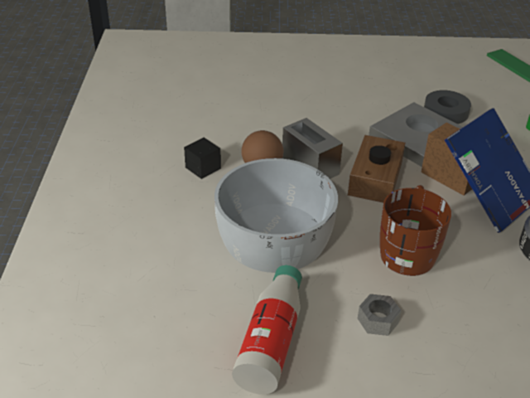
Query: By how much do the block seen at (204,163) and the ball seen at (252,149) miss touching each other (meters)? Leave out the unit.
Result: 0.028
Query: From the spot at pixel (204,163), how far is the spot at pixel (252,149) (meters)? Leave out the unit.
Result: 0.067
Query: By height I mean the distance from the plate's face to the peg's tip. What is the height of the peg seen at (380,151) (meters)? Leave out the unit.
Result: 0.011
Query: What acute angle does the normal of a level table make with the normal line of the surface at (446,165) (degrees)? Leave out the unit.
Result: 90
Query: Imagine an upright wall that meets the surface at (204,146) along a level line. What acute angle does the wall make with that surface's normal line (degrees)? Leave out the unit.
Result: 0
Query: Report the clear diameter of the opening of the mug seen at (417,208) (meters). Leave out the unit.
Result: 0.073
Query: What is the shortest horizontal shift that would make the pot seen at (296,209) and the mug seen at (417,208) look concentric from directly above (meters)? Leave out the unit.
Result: 0.160
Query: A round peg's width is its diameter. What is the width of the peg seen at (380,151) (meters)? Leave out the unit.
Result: 0.028
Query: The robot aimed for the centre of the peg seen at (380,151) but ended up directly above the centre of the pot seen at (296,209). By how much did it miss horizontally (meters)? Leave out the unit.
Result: 0.181
